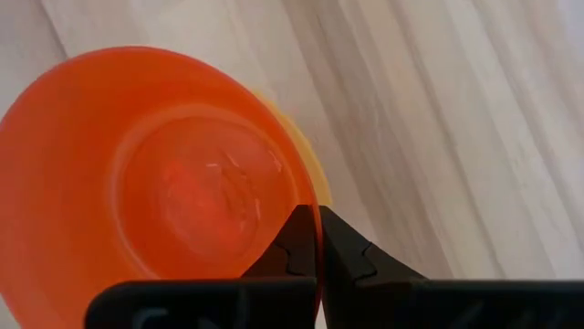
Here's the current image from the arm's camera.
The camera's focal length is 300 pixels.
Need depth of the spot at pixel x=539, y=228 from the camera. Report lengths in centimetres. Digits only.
14.5

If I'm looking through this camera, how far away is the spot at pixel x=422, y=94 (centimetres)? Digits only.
14.6

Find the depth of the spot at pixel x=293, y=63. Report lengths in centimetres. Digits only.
15.0

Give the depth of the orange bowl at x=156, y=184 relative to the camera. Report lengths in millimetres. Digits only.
137

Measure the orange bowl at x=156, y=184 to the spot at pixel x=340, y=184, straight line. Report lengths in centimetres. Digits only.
8.9

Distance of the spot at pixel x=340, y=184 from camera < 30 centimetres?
Yes

